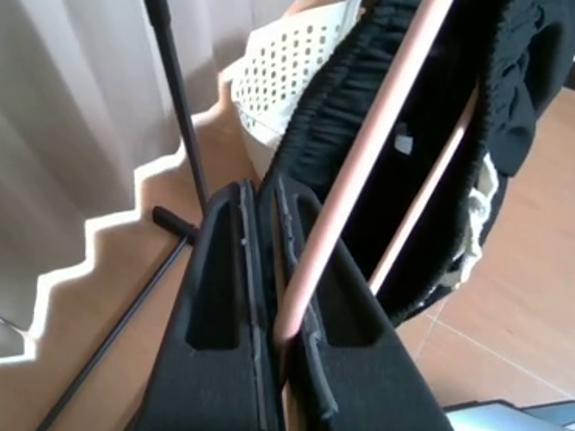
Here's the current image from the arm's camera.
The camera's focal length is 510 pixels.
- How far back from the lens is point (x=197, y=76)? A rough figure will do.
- 123 cm
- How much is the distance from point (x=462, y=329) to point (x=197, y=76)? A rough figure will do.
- 88 cm
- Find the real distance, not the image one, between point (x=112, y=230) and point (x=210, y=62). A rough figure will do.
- 49 cm
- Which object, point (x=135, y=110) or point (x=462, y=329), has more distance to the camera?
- point (x=462, y=329)
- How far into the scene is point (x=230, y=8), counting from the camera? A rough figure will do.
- 121 cm
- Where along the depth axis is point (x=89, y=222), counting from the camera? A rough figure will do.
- 113 cm
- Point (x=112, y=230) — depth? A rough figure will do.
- 123 cm
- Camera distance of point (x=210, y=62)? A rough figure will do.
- 125 cm
